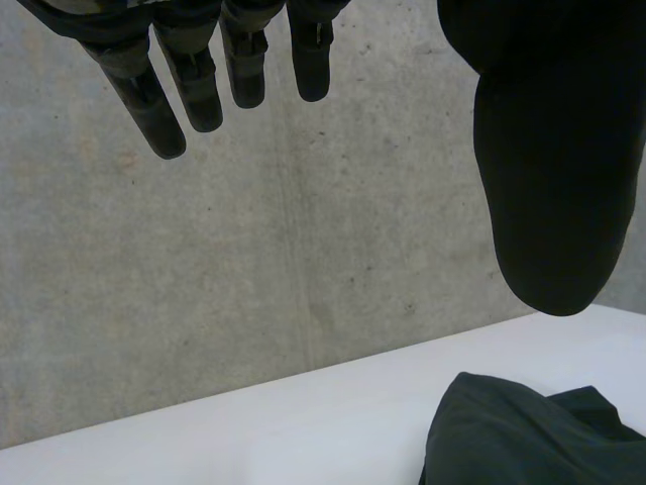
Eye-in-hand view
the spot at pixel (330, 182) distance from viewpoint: 72.3 centimetres
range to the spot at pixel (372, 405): 57.5 centimetres
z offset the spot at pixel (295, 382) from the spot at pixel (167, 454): 17.2 centimetres
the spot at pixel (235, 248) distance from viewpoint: 68.2 centimetres
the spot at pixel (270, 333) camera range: 71.0 centimetres
